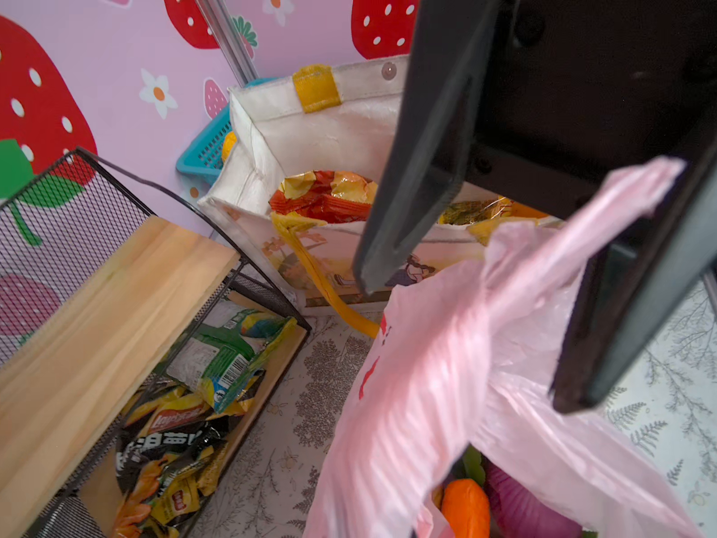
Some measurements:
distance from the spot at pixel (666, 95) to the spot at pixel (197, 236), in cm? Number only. 34.1
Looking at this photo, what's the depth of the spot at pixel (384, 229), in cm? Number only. 7.5
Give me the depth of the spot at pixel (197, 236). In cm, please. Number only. 31.6
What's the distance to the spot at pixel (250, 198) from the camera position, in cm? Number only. 29.6
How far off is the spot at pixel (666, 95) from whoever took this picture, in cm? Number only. 7.1
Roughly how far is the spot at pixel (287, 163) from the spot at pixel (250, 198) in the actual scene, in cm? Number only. 7.8
